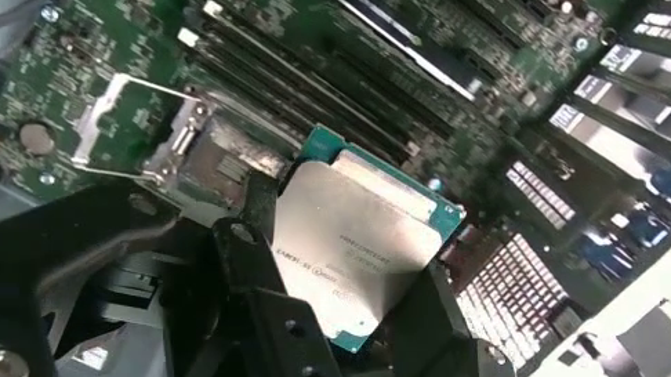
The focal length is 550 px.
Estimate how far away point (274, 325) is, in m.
0.084
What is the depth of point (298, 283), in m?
0.146
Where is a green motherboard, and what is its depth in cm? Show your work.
Position in the image: (293, 35)
Endpoints: (11, 71), (580, 71)
Size in the image = 580 - 11 = 569 px
True size ≈ 34.4 cm
Depth = focal length · true size / size in the image = 550 · 34.4 / 569 = 33.3 cm
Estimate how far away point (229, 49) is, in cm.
31.9
